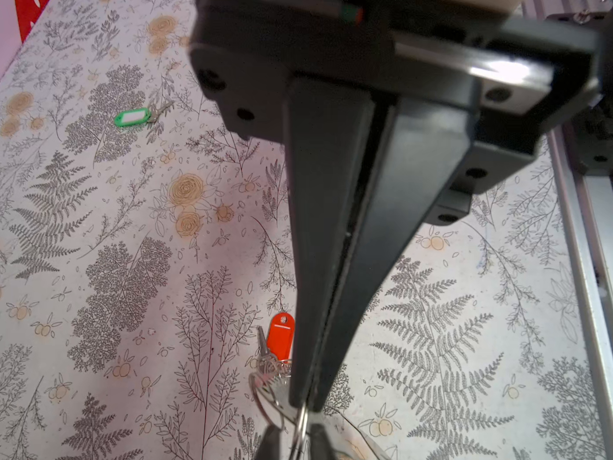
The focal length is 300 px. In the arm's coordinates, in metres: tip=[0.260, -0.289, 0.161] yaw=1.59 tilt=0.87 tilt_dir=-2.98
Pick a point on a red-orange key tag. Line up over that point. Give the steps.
Red-orange key tag: at (281, 331)
Where the gripper would land: (325, 416)
Error right in the picture ≈ -0.036 m
Error up in the picture ≈ 0.065 m
Picture right, in the arm's axes = (cos(yaw), sin(yaw)) = (cos(1.59), sin(1.59)) = (-0.019, 1.000)
Picture up, in the arm's axes = (-sin(yaw), cos(yaw)) = (-1.000, -0.019)
Move = error right × picture right + error up × picture up = -0.036 × (-0.019, 1.000) + 0.065 × (-1.000, -0.019) = (-0.064, -0.037) m
Target = tip + move = (0.260, -0.289) + (-0.064, -0.037) = (0.196, -0.326) m
Length of the move = √((-0.064)² + (-0.037)²) = 0.074 m
Already lined up (within 0.02 m)? 0.074 ≥ 0.02, so no
